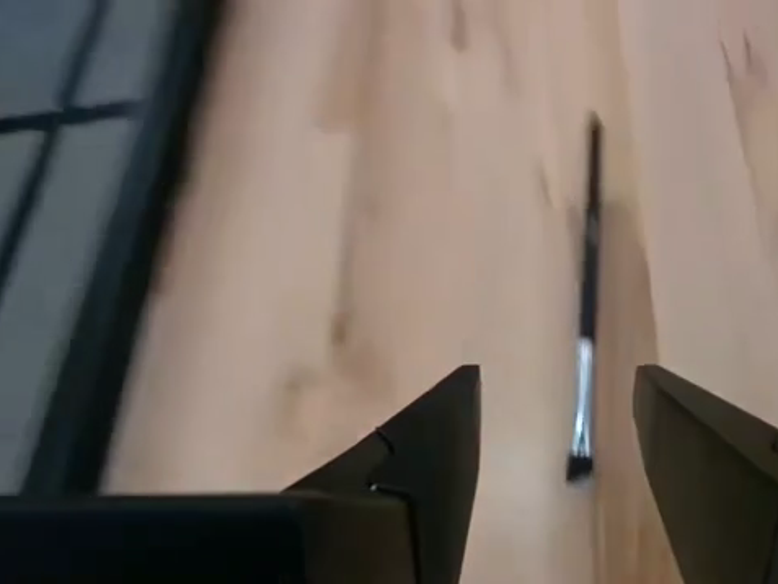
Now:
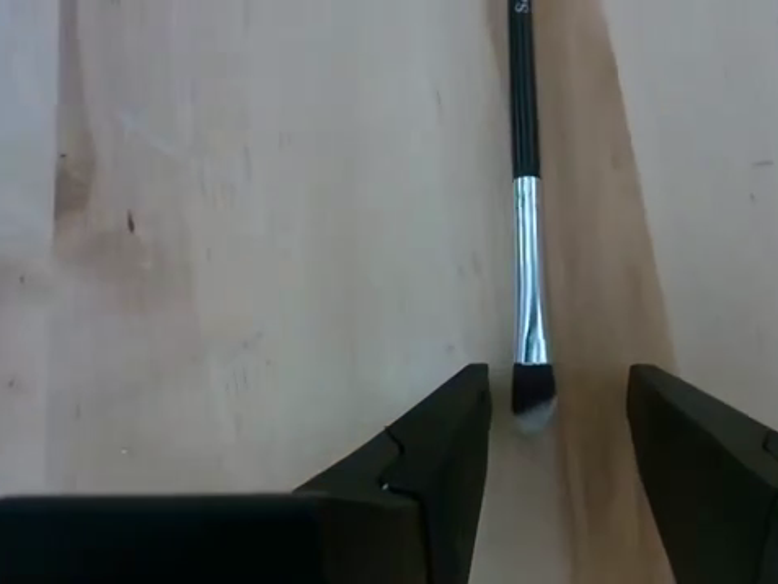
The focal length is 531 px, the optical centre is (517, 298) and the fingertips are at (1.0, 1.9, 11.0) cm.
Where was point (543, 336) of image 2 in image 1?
[588, 435]
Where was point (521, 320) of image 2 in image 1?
[576, 422]
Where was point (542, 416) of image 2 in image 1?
[583, 484]
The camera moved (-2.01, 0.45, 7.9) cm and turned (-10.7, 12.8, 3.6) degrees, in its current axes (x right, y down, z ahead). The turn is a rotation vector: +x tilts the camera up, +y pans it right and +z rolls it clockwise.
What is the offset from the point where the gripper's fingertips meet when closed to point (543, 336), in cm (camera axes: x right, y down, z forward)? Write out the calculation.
Same point in image 1: (588, 435)
Lens distortion: small
With the camera's turn undone = (588, 435) rotated by (10.7, -12.8, -3.6) degrees = (473, 331)
Shift in x = 473 − 543 = -70 px
Pixels from centre = 473 − 517 = -44 px
Depth = (focal length × move right − pixels from centre × move ahead) ÷ shift = (531 × (-2.01) − (-44) × 7.9) ÷ (-70) = (-1067.31 − (-347.6)) ÷ (-70) = -719.71 ÷ (-70) = 10.3 cm
Right of the camera = (x − centre x) × depth ÷ focal length = (543 − 517) × 10.3 ÷ 531 = 0.5 cm
Down from the camera = (y − centre y) × depth ÷ focal length = (336 − 298) × 10.3 ÷ 531 = 0.7 cm
Offset = (right, down, depth) − fingertips = (0.5, 0.7, 10.3) − (1.0, 1.9, 11.0) = (-0.5, -1.2, -0.7) cm
Between the fingers? maybe
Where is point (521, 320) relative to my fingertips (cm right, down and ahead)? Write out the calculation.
Same point in image 1: (576, 422)
Lens distortion: small
With the camera's turn undone = (576, 422) rotated by (10.7, -12.8, -3.6) degrees = (461, 320)
Shift in x = 461 − 521 = -60 px
Pixels from centre = 461 − 517 = -56 px
Depth = (focal length × move right − pixels from centre × move ahead) ÷ shift = (531 × (-2.01) − (-56) × 7.9) ÷ (-60) = (-1067.31 − (-442.4)) ÷ (-60) = -624.91 ÷ (-60) = 10.4 cm
Right of the camera = (x − centre x) × depth ÷ focal length = (521 − 517) × 10.4 ÷ 531 = 0.1 cm
Down from the camera = (y − centre y) × depth ÷ focal length = (320 − 298) × 10.4 ÷ 531 = 0.4 cm
Offset = (right, down, depth) − fingertips = (0.1, 0.4, 10.4) − (1.0, 1.9, 11.0) = (-0.9, -1.5, -0.6) cm
Between the fingers? maybe
